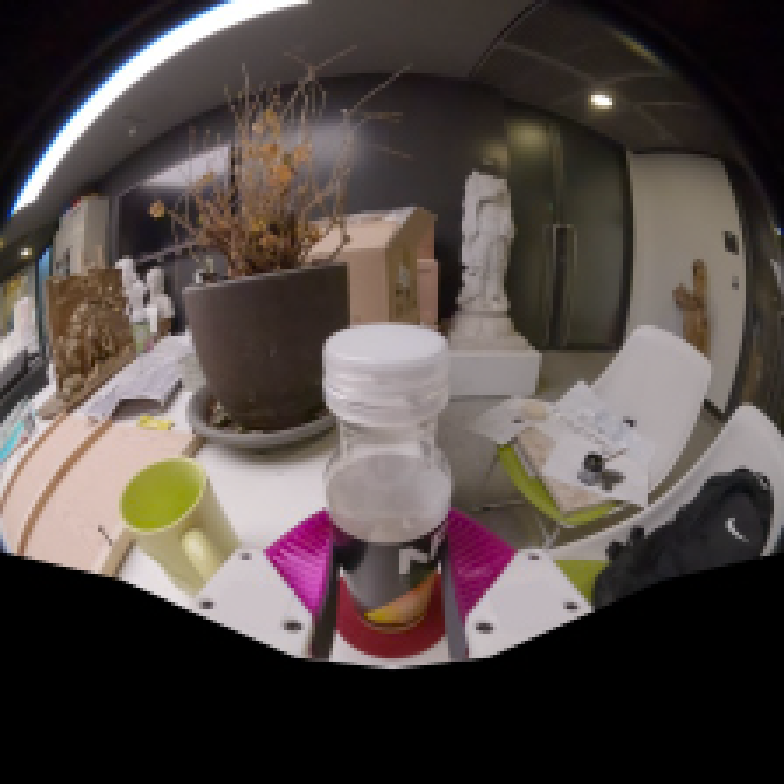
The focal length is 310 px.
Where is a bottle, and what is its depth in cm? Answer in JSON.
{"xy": [386, 484], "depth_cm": 8.9}
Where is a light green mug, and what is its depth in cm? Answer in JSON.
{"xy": [173, 512], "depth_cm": 18.7}
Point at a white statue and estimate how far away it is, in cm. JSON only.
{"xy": [488, 225], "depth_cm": 170.2}
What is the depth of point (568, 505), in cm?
55.0
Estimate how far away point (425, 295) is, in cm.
190.4
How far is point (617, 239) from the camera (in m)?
2.302
